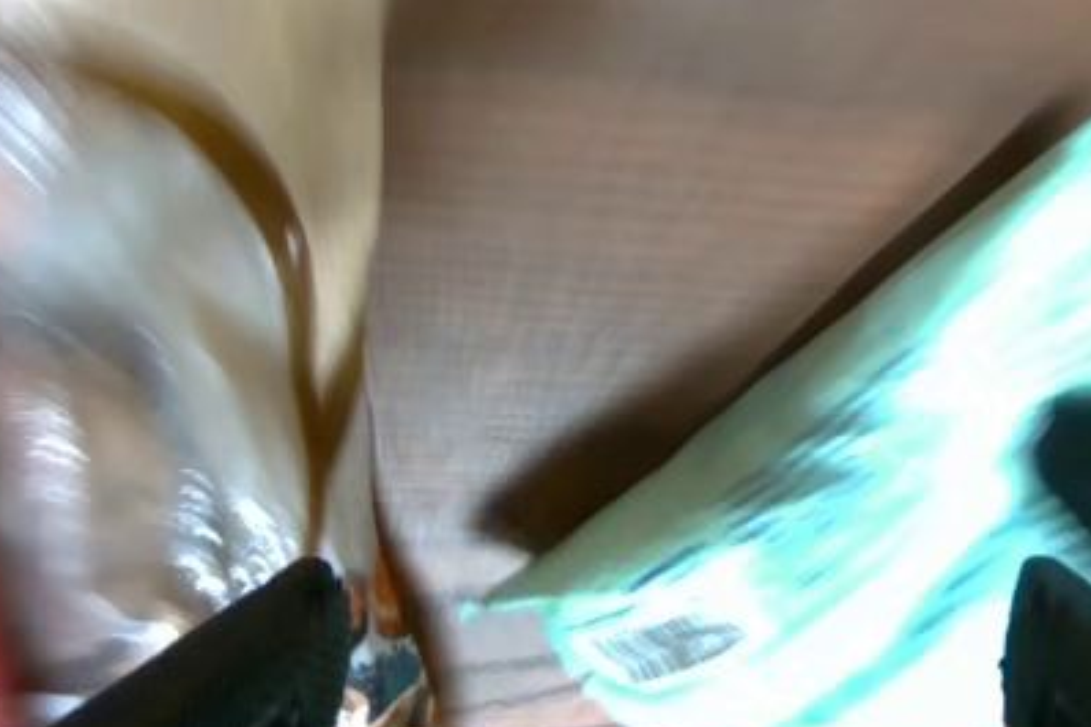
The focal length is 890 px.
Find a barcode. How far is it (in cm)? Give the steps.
Pixel: (651, 651)
Endpoints: (609, 663), (742, 630)
Span in the image = sqrt((742 - 609)^2 + (663 - 630)^2) = 137 px
Actual span: about 2.3 cm
Distance = focal length * actual span / span in the image = 890 * 2.3 / 137 = 14.9 cm
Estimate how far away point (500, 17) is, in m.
0.127
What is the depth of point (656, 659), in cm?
15.0
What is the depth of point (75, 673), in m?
0.124
